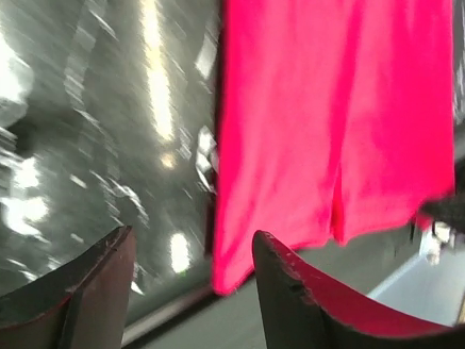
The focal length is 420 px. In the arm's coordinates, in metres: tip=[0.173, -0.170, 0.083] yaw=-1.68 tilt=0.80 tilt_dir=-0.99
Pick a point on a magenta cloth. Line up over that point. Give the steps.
Magenta cloth: pixel (337, 142)
Going straight down, the gripper lands at: (100, 175)
Gap right in the image ≈ 0.180 m
Gap up in the image ≈ -0.012 m (measured in the arm's xy plane; from this camera angle, the point appears above the landing spot)
Image right, in the arm's axes = (cos(yaw), sin(yaw)) = (cos(-1.68), sin(-1.68)) = (-0.109, -0.994)
Image up, in the arm's axes = (-sin(yaw), cos(yaw)) = (0.994, -0.109)
Move = gap right · image right + gap up · image up = 0.180 · (-0.109, -0.994) + (-0.012) · (0.994, -0.109) = (-0.032, -0.178) m
Goal = tip + move = (0.173, -0.170) + (-0.032, -0.178) = (0.141, -0.348) m
Distance to move = √((-0.032)² + (-0.178)²) = 0.181 m
Already lined up (within 0.02 m)? 0.181 ≥ 0.02, so no
